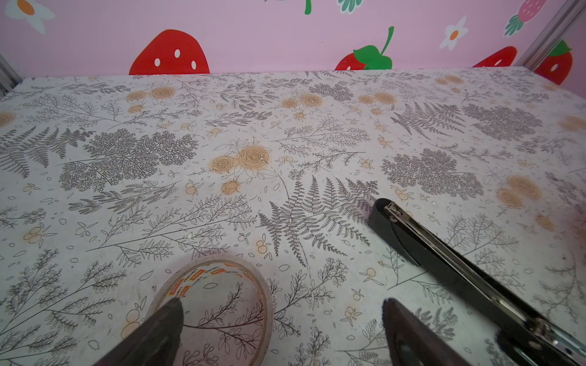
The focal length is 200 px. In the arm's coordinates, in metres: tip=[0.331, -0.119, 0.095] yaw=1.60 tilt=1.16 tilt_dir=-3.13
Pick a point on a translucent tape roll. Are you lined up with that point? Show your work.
Translucent tape roll: at (220, 287)
Going straight down, the gripper lands at: (277, 337)
Error right in the picture ≈ -0.051 m
Error up in the picture ≈ 0.035 m
Picture right, in the arm's axes = (cos(yaw), sin(yaw)) = (cos(1.60), sin(1.60)) = (-0.029, 1.000)
Picture up, in the arm's axes = (-sin(yaw), cos(yaw)) = (-1.000, -0.029)
Move = error right · picture right + error up · picture up = -0.051 · (-0.029, 1.000) + 0.035 · (-1.000, -0.029) = (-0.034, -0.052) m
New position = tip + move = (0.331, -0.119) + (-0.034, -0.052) = (0.297, -0.171) m
Distance to move = √((-0.034)² + (-0.052)²) = 0.062 m
Lined up (within 0.02 m)? 0.062 ≥ 0.02, so no
